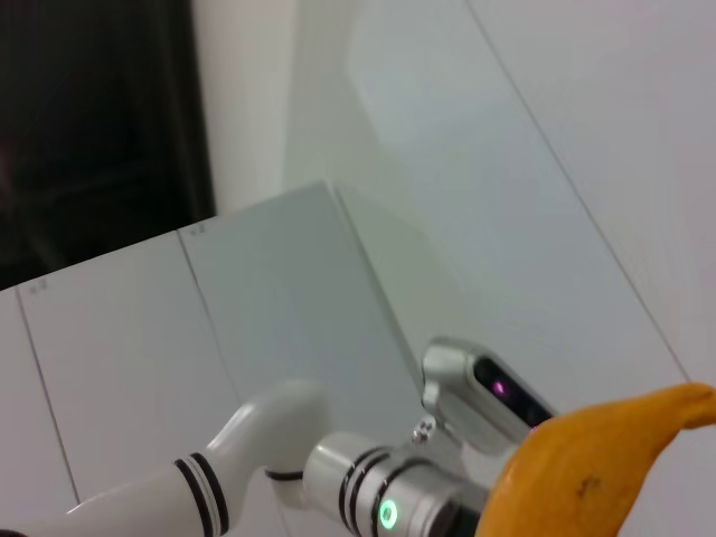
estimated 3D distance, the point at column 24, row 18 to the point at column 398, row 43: 272.3 cm
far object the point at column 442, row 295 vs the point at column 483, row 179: The point at column 442, row 295
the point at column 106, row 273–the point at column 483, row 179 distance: 94.7 cm
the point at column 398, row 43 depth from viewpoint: 97.5 cm
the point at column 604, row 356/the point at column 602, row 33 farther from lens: The point at column 604, row 356
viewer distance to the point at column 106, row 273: 148.7 cm
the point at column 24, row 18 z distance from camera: 304.8 cm
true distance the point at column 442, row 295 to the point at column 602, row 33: 62.7 cm
